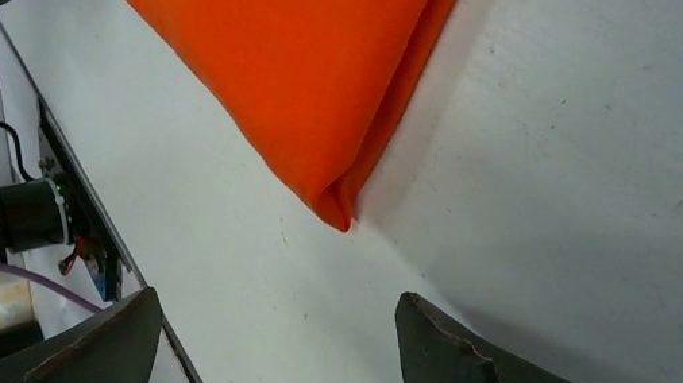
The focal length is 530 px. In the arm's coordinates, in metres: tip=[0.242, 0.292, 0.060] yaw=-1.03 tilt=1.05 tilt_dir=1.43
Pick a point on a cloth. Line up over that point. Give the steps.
Cloth: at (307, 18)
Spot straight below the gripper: (387, 272)
Error right in the picture: about -0.018 m
Error up in the picture: about 0.077 m
Picture right, in the arm's axes = (cos(yaw), sin(yaw)) = (cos(-1.03), sin(-1.03)) = (0.515, -0.857)
Picture up, in the arm's axes = (-sin(yaw), cos(yaw)) = (0.857, 0.515)
Move = error right * picture right + error up * picture up = -0.018 * (0.515, -0.857) + 0.077 * (0.857, 0.515) = (0.057, 0.055) m
Goal = tip + move = (0.242, 0.292) + (0.057, 0.055) = (0.299, 0.347) m
Distance to move = sqrt(0.057^2 + 0.055^2) = 0.079 m
Lined up already (within 0.02 m)? 0.079 >= 0.02, so no
